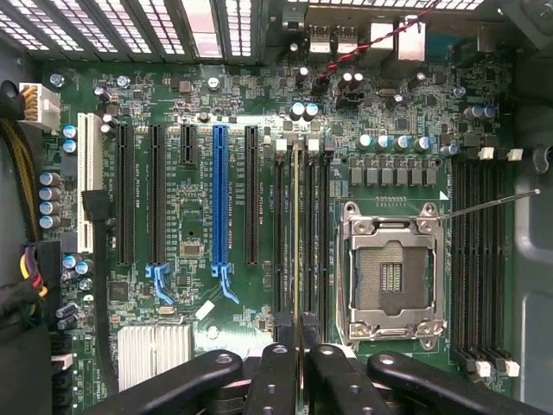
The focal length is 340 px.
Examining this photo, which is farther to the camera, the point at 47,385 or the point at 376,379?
the point at 47,385

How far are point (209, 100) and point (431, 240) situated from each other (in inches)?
6.92

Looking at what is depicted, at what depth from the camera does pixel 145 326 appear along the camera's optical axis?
0.22 m

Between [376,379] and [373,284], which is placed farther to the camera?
[373,284]

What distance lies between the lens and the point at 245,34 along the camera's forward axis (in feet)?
0.61

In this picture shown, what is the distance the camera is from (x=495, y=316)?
234 mm

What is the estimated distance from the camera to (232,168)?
0.23m

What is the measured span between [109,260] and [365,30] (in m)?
0.22

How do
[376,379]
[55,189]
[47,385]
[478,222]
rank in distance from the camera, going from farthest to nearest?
[478,222], [55,189], [47,385], [376,379]

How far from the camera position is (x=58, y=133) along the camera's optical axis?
216 mm

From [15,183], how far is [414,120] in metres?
0.26

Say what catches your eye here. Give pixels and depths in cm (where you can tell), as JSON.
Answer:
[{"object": "ram", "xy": [296, 217]}, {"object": "motherboard", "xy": [195, 285], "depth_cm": 22.4}, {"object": "processor socket", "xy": [390, 275], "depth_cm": 23.1}]

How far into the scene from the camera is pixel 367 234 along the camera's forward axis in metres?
0.23

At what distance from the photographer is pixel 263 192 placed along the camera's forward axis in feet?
0.74

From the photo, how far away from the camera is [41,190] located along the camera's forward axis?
20.9 centimetres

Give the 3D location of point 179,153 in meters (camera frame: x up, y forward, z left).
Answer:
(0.038, 0.223, 0.063)

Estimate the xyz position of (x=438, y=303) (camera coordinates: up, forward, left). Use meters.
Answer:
(-0.064, 0.234, -0.113)

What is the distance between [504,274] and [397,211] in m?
0.09
